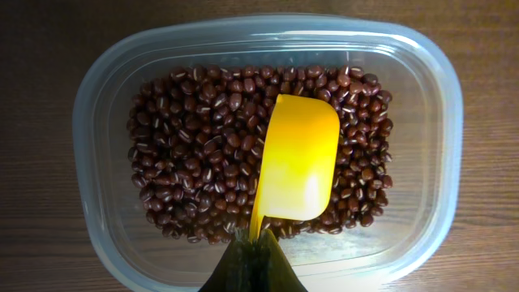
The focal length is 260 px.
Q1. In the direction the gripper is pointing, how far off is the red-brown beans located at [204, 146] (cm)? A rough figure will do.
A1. 4 cm

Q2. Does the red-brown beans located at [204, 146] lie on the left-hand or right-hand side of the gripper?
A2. left

